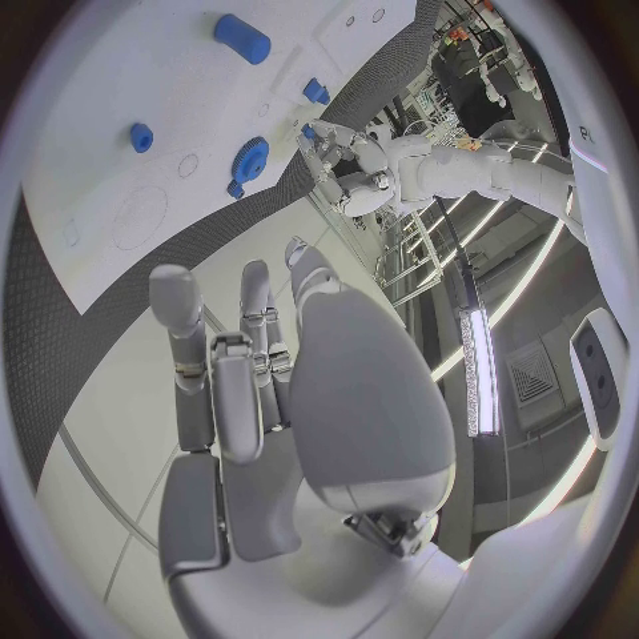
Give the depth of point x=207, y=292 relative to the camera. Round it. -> Close to 91 cm.
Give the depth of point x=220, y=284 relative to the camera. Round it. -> Close to 95 cm.
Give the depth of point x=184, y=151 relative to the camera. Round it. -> Close to 11 cm.
